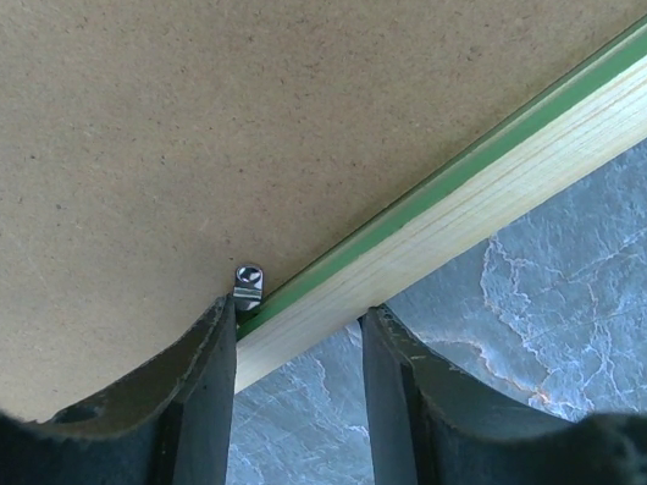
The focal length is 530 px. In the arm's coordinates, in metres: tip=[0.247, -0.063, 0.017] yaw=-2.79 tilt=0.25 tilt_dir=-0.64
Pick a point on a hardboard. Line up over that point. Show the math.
Hardboard: at (94, 122)
Spot straight below the gripper: (302, 306)
Offset right in the picture ≈ -0.049 m
Offset up in the picture ≈ 0.052 m
Picture right, in the arm's axes = (cos(yaw), sin(yaw)) = (cos(-2.79), sin(-2.79)) = (-0.939, -0.344)
Picture up, in the arm's axes = (-sin(yaw), cos(yaw)) = (0.344, -0.939)
Move = offset right * picture right + offset up * picture up = -0.049 * (-0.939, -0.344) + 0.052 * (0.344, -0.939) = (0.064, -0.032) m
New position = tip + move = (0.247, -0.063) + (0.064, -0.032) = (0.311, -0.095) m
Length of the move = sqrt(0.064^2 + (-0.032)^2) = 0.072 m
Already lined up (within 0.02 m)? 0.072 >= 0.02, so no
